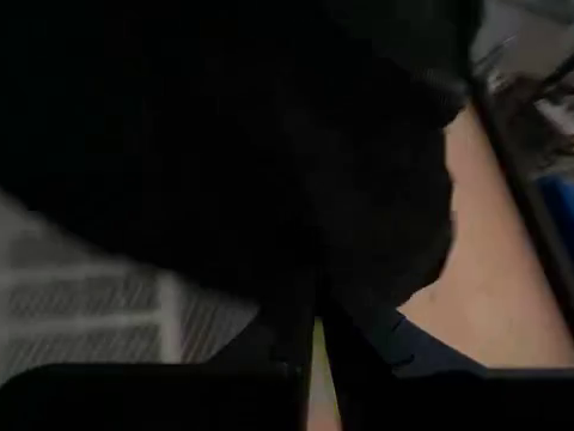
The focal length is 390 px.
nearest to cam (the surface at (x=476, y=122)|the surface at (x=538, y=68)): The surface at (x=476, y=122)
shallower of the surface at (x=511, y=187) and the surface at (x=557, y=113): The surface at (x=511, y=187)
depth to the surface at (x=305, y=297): 8.4 centimetres
